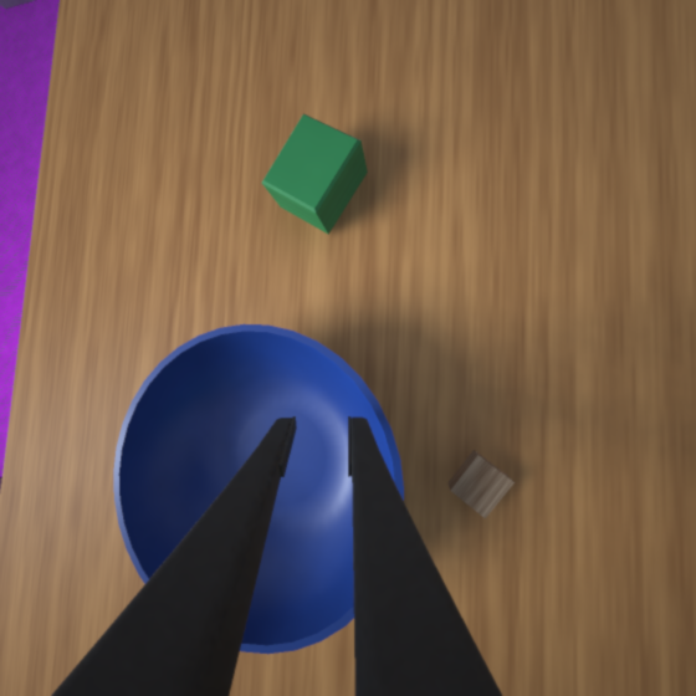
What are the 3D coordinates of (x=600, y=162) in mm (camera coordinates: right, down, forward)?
(118, -86, 135)

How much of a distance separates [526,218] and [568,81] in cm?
7.0

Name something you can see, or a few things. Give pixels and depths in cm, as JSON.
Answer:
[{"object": "bowl", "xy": [215, 435], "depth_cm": 15.8}, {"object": "block", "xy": [316, 173], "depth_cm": 13.7}]

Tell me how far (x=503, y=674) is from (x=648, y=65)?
0.283 metres

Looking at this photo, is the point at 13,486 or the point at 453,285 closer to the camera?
the point at 453,285

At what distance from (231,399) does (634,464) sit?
18.9 centimetres

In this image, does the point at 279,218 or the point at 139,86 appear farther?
the point at 139,86

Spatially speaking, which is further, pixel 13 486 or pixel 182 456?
pixel 13 486

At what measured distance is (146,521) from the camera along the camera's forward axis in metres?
0.135

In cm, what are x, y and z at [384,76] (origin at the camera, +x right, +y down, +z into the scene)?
(2.0, -15.0, 16.0)

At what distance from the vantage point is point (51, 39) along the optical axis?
1.484 meters

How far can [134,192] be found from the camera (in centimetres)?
18.9

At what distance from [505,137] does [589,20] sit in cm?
6.6

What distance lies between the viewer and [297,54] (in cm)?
17.2

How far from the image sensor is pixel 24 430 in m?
0.194

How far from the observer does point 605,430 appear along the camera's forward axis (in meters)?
0.127

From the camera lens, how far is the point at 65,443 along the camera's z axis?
0.186m

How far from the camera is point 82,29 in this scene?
0.688 ft
